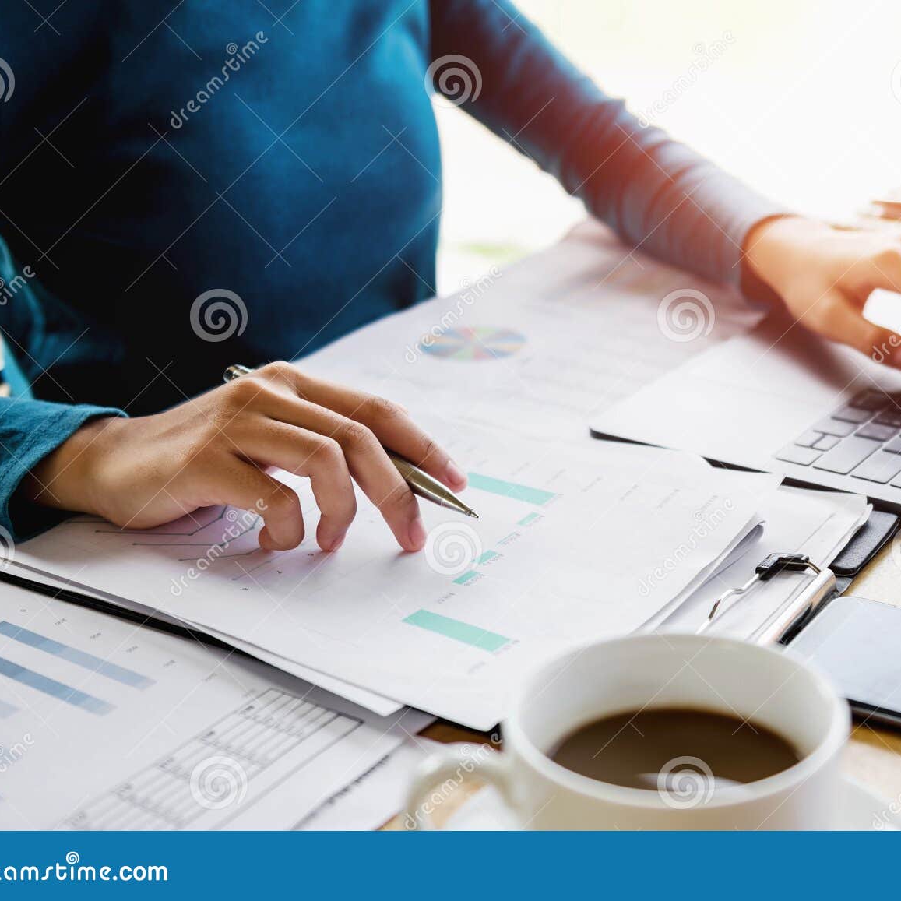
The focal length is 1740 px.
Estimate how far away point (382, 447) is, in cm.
70.7
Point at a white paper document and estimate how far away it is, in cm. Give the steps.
Location: (445, 592)
Endpoints: (22, 562), (750, 522)
Span in pixels = √((750 - 22)² + (562 - 522)²) = 729 px
True span ≈ 28.1 cm
Depth = focal length × true span / span in pixels = 1740 × 28.1 / 729 = 67.1 cm
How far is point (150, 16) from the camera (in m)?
0.85
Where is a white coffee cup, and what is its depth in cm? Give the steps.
Location: (661, 687)
Endpoints: (422, 765), (848, 724)
Span in pixels = √((848 - 422)² + (765 - 724)²) = 428 px
True span ≈ 12.4 cm
Depth = focal length × true span / span in pixels = 1740 × 12.4 / 428 = 50.4 cm
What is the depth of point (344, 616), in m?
0.65
